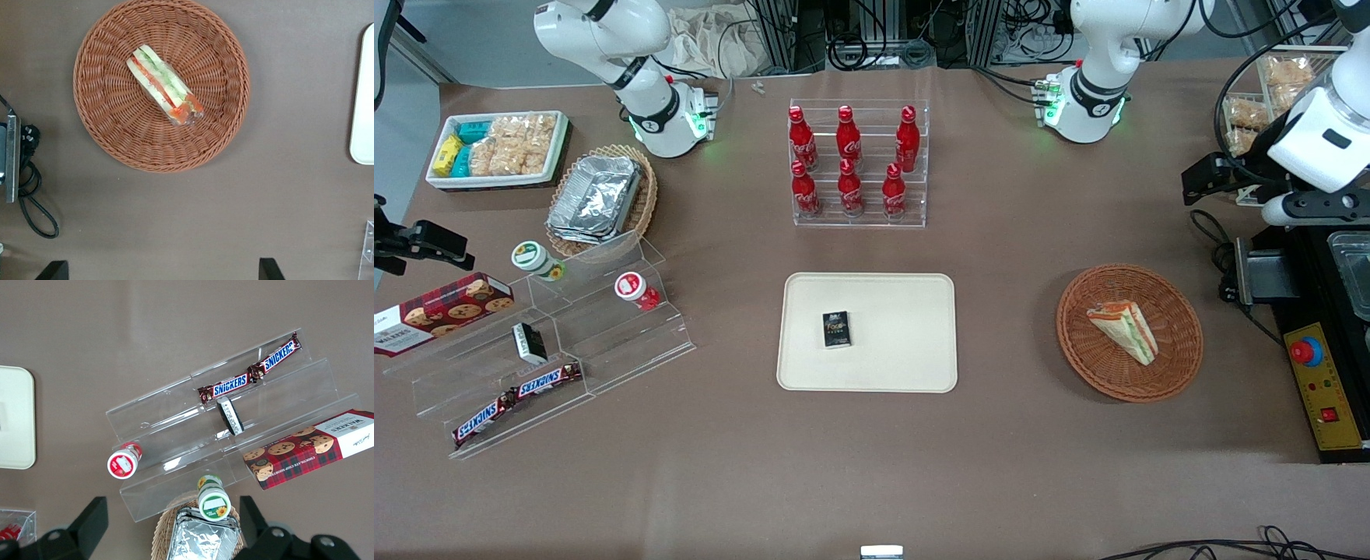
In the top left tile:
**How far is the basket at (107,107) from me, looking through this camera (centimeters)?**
Maybe 60.3 cm.

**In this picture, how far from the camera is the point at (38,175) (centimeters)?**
It's about 64.9 cm away.

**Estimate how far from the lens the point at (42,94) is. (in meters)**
It's 0.623 m away.

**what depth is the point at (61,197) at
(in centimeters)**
Depth: 66.7 cm.

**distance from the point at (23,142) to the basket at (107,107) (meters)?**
It's about 0.161 m.

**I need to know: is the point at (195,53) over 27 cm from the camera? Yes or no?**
Yes

